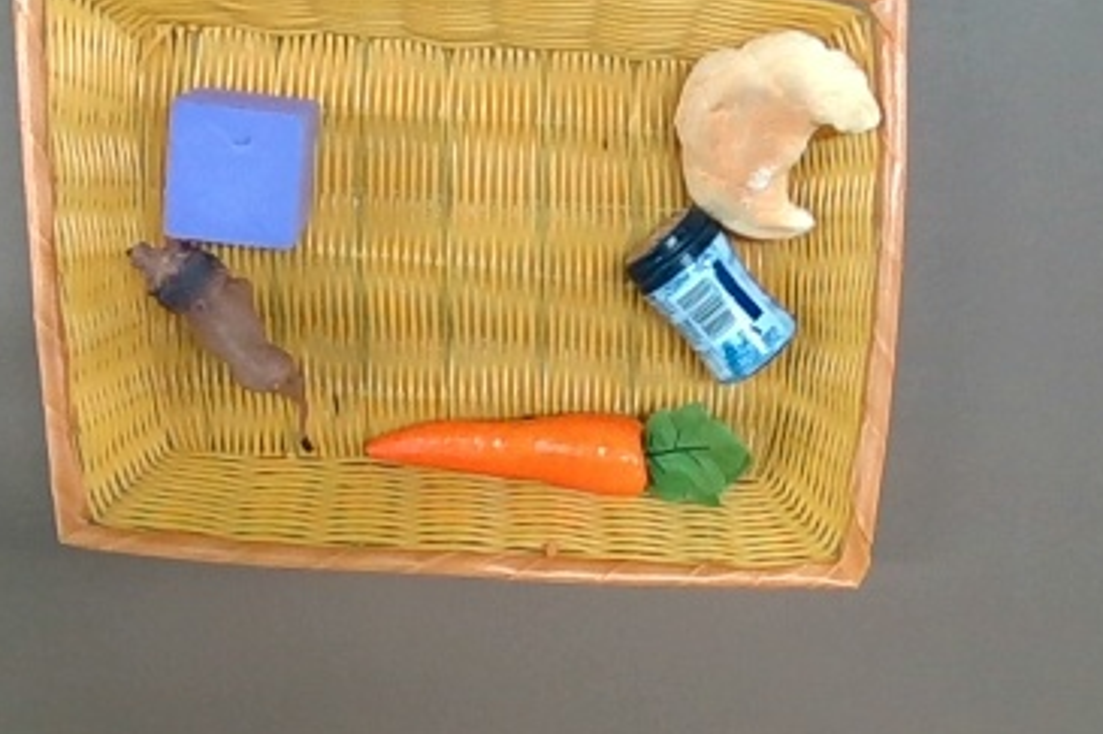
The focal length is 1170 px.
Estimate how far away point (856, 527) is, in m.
0.559
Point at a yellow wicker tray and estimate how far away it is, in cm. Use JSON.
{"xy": [494, 89], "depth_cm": 56.9}
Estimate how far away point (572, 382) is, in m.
0.600
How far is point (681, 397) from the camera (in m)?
0.598
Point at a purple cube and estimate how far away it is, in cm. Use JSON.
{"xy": [237, 149], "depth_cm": 52.1}
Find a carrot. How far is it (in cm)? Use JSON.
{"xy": [681, 454], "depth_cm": 58.0}
